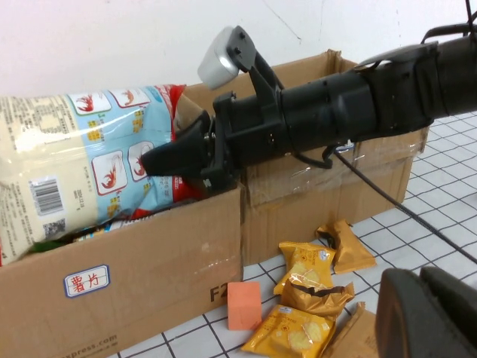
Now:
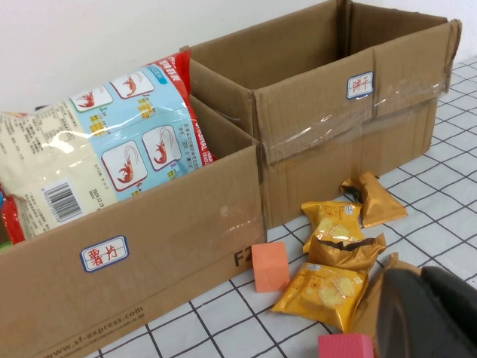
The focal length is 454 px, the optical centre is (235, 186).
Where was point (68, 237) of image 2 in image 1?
[55, 263]
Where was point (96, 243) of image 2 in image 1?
[79, 270]
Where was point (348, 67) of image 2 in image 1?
hidden
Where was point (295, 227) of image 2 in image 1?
[270, 268]
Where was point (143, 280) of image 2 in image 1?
[120, 309]
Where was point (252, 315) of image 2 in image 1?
[222, 352]
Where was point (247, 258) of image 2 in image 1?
[222, 294]
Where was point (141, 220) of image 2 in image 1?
[126, 252]
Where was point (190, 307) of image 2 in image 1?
[162, 339]
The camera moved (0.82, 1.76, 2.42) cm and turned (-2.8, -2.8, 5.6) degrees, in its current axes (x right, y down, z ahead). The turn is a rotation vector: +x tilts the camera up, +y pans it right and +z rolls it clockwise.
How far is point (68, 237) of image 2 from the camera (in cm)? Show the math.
Same point in image 1: (55, 263)
Lens distortion: small
Corrected for the turn = (55, 263) rotated by (2.8, 2.8, -5.6) degrees = (88, 255)
Parallax in x = 88 - 68 = 20 px
Pixels from centre = 88 - 235 = -147 px
Depth = (focal length * move right - pixels from centre * move ahead) / parallax = (454 * 0.82 - (-147) * 2.42) / 20 = (372.28 - (-355.74)) / 20 = 728.02 / 20 = 36.4 cm
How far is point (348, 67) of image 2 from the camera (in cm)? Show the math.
Same point in image 1: hidden, so can't triangulate
Depth ~ 48.0 cm
